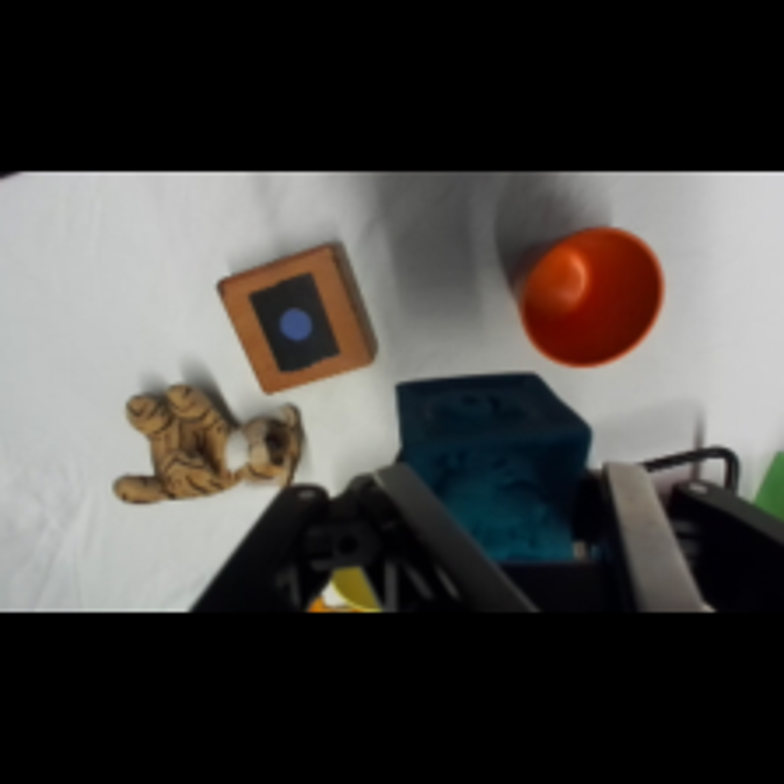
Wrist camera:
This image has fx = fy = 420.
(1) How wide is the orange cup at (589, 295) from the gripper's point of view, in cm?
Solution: 8.7 cm
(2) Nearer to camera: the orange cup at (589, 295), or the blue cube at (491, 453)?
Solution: the blue cube
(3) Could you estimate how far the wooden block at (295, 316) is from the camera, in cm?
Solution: 29.0 cm
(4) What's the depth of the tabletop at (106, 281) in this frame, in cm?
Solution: 32.6 cm
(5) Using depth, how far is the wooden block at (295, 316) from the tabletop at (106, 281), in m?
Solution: 0.162 m
